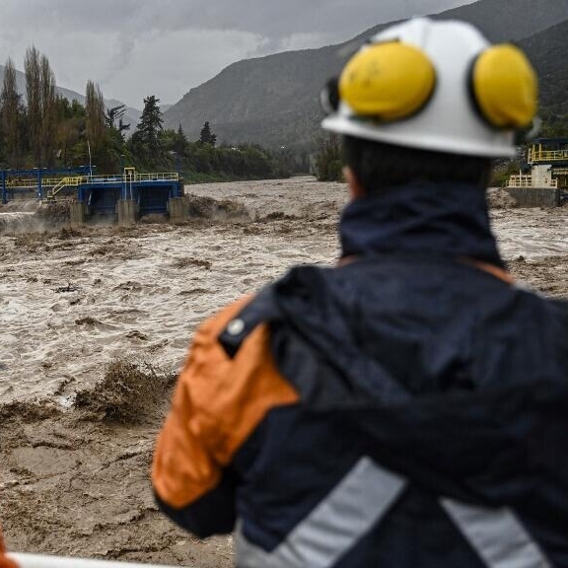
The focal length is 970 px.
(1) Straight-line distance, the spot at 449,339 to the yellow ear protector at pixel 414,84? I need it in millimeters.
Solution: Best guess: 323 mm.
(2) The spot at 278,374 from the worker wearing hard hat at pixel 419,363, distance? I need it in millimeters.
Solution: Looks like 170 mm.
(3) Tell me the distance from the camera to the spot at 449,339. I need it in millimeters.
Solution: Maybe 1097 mm.
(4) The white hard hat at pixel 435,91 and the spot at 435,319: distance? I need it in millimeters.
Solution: ~305 mm
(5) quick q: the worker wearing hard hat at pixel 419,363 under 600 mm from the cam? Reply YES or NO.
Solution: NO
